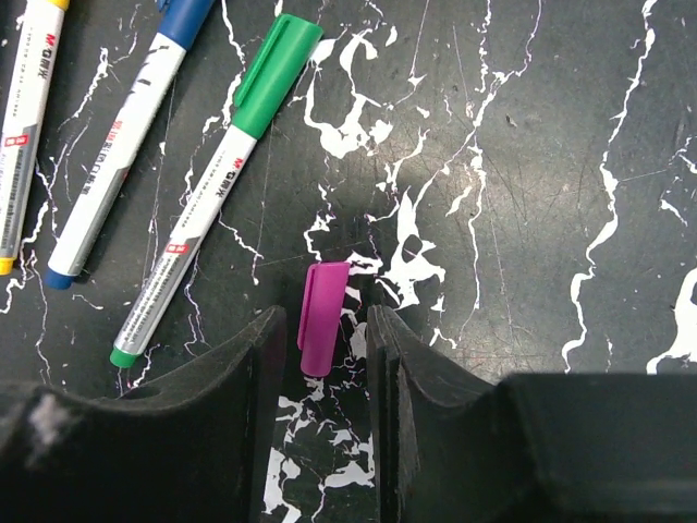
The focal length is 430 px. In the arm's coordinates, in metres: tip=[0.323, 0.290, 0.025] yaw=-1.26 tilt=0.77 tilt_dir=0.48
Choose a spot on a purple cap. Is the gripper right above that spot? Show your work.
Purple cap: at (322, 316)
Where the gripper would land: (326, 313)
Error right in the picture ~ -0.001 m
Error up in the picture ~ -0.001 m
Picture right, in the arm's axes = (cos(yaw), sin(yaw)) = (cos(-1.26), sin(-1.26)) = (0.306, -0.952)
Picture up, in the arm's axes = (-sin(yaw), cos(yaw)) = (0.952, 0.306)
Move = error right * picture right + error up * picture up = -0.001 * (0.306, -0.952) + (-0.001) * (0.952, 0.306) = (-0.001, 0.001) m
Goal = tip + move = (0.323, 0.290) + (-0.001, 0.001) = (0.322, 0.291) m
Length of the move = sqrt((-0.001)**2 + 0.001**2) = 0.001 m
Lined up (within 0.02 m)? 0.001 < 0.02, so yes
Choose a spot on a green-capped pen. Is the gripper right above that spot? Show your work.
Green-capped pen: at (218, 185)
Where the gripper would land: (326, 313)
Error right in the picture ~ -0.037 m
Error up in the picture ~ 0.043 m
Picture right, in the arm's axes = (cos(yaw), sin(yaw)) = (cos(-1.26), sin(-1.26)) = (0.306, -0.952)
Picture up, in the arm's axes = (-sin(yaw), cos(yaw)) = (0.952, 0.306)
Move = error right * picture right + error up * picture up = -0.037 * (0.306, -0.952) + 0.043 * (0.952, 0.306) = (0.030, 0.048) m
Goal = tip + move = (0.323, 0.290) + (0.030, 0.048) = (0.353, 0.338) m
Length of the move = sqrt(0.030**2 + 0.048**2) = 0.057 m
Lined up (within 0.02 m)? 0.057 >= 0.02, so no
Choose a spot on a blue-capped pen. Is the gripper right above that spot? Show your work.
Blue-capped pen: at (120, 153)
Where the gripper would land: (326, 313)
Error right in the picture ~ -0.072 m
Error up in the picture ~ 0.055 m
Picture right, in the arm's axes = (cos(yaw), sin(yaw)) = (cos(-1.26), sin(-1.26)) = (0.306, -0.952)
Picture up, in the arm's axes = (-sin(yaw), cos(yaw)) = (0.952, 0.306)
Move = error right * picture right + error up * picture up = -0.072 * (0.306, -0.952) + 0.055 * (0.952, 0.306) = (0.030, 0.085) m
Goal = tip + move = (0.323, 0.290) + (0.030, 0.085) = (0.353, 0.375) m
Length of the move = sqrt(0.030**2 + 0.085**2) = 0.090 m
Lined up (within 0.02 m)? 0.090 >= 0.02, so no
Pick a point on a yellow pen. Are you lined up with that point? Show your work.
Yellow pen: at (27, 109)
Where the gripper would land: (326, 313)
Error right in the picture ~ -0.104 m
Error up in the picture ~ 0.070 m
Picture right, in the arm's axes = (cos(yaw), sin(yaw)) = (cos(-1.26), sin(-1.26)) = (0.306, -0.952)
Picture up, in the arm's axes = (-sin(yaw), cos(yaw)) = (0.952, 0.306)
Move = error right * picture right + error up * picture up = -0.104 * (0.306, -0.952) + 0.070 * (0.952, 0.306) = (0.035, 0.120) m
Goal = tip + move = (0.323, 0.290) + (0.035, 0.120) = (0.358, 0.410) m
Length of the move = sqrt(0.035**2 + 0.120**2) = 0.125 m
Lined up (within 0.02 m)? 0.125 >= 0.02, so no
